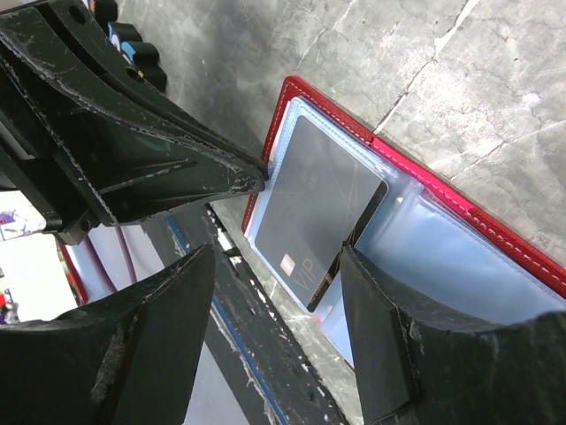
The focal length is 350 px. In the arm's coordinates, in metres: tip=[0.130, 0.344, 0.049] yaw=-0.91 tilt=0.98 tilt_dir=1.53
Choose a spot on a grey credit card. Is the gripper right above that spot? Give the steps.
Grey credit card: pixel (325, 198)
Spot straight below the gripper: (317, 239)
Gap right in the image ≈ 0.005 m
Gap up in the image ≈ 0.021 m
Image right, in the arm's axes = (cos(yaw), sin(yaw)) = (cos(-0.91), sin(-0.91)) = (0.614, -0.790)
Image up, in the arm's axes = (-sin(yaw), cos(yaw)) = (0.790, 0.614)
Move = gap right * image right + gap up * image up = 0.005 * (0.614, -0.790) + 0.021 * (0.790, 0.614) = (0.020, 0.009) m
New position = tip + move = (0.130, 0.344) + (0.020, 0.009) = (0.150, 0.353) m
Distance to move = sqrt(0.020^2 + 0.009^2) = 0.022 m
Lined up (within 0.02 m)? 0.022 >= 0.02, so no
